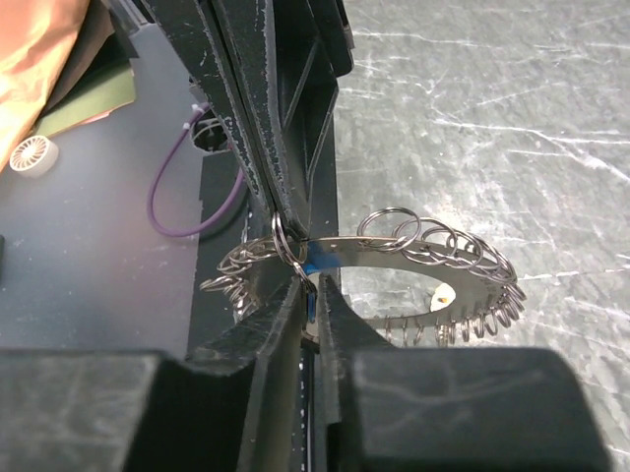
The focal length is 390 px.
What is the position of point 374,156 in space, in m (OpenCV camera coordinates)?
(0.059, -0.088, 0.440)

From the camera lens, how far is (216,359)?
70 mm

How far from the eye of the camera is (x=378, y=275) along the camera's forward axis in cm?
37.6

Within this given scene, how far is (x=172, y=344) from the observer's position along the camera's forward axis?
0.386m

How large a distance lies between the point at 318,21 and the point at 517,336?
11.65 inches

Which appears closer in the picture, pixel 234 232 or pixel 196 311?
pixel 196 311

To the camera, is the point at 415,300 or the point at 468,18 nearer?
the point at 415,300

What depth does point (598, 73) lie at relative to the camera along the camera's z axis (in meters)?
0.428

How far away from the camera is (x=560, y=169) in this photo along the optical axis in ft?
1.266

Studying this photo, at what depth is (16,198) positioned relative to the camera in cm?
53.0

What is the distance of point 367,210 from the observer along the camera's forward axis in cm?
41.1

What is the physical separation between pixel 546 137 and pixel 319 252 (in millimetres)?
360

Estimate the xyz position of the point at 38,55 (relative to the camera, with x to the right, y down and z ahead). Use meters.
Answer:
(-0.451, -0.284, 0.609)

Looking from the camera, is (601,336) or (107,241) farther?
(107,241)

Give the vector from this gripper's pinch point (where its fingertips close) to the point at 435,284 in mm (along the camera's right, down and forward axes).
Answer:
(111, 29, 211)

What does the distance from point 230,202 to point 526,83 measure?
0.363 meters

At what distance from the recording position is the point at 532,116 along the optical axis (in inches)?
16.55

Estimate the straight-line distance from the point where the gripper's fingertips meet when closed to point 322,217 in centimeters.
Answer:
27.3

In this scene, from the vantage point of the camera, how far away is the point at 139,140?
0.529m

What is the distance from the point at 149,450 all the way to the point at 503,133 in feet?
1.502

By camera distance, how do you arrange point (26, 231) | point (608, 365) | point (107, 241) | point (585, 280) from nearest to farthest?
point (608, 365)
point (585, 280)
point (107, 241)
point (26, 231)

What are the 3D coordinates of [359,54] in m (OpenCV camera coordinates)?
(0.051, -0.243, 0.520)

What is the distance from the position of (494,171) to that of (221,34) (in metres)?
0.349

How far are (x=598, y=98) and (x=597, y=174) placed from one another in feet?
0.327

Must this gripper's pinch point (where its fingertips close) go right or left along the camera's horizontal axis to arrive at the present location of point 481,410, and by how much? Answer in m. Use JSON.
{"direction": "right", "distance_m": 0.018}

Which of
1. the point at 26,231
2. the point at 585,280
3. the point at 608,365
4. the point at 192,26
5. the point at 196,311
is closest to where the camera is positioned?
the point at 192,26

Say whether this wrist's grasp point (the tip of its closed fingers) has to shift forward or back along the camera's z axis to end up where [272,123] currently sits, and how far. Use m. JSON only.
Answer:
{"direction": "back", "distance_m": 0.023}
